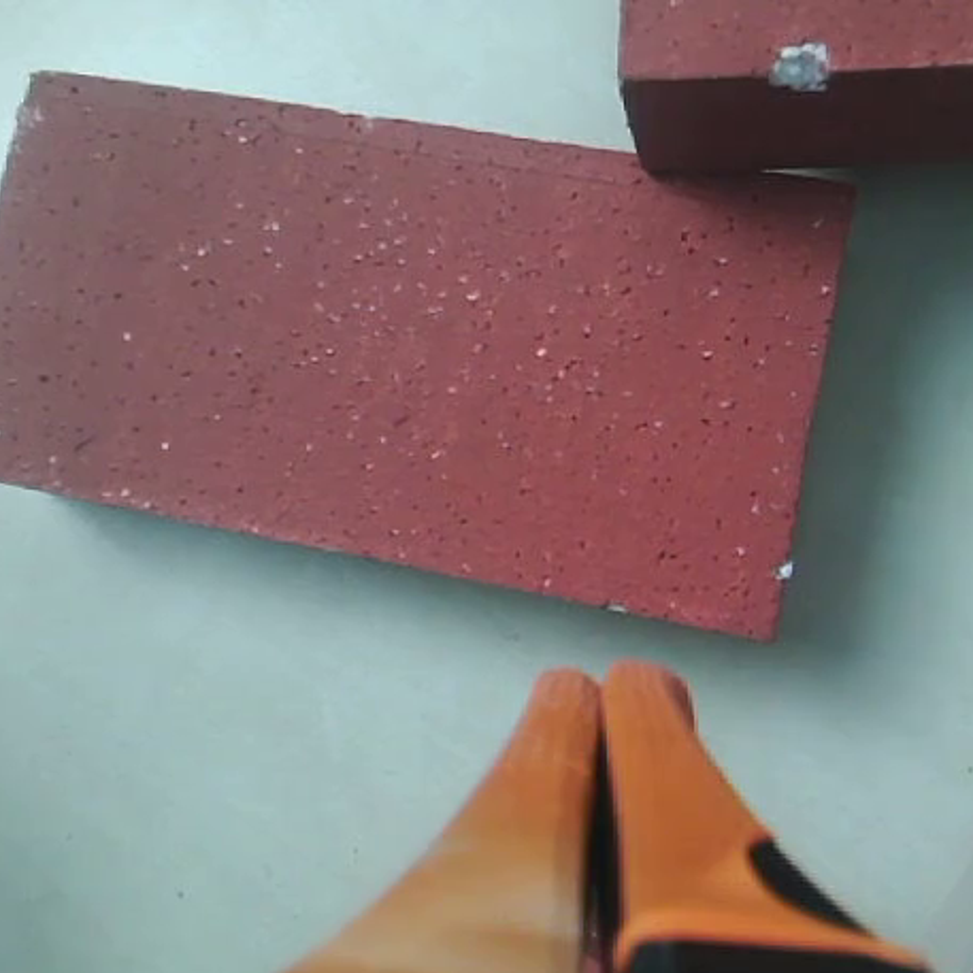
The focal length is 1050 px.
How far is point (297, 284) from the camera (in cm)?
28.2
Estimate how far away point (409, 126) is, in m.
0.283
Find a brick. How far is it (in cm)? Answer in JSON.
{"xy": [439, 350], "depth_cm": 27.5}
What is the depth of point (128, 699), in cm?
32.8
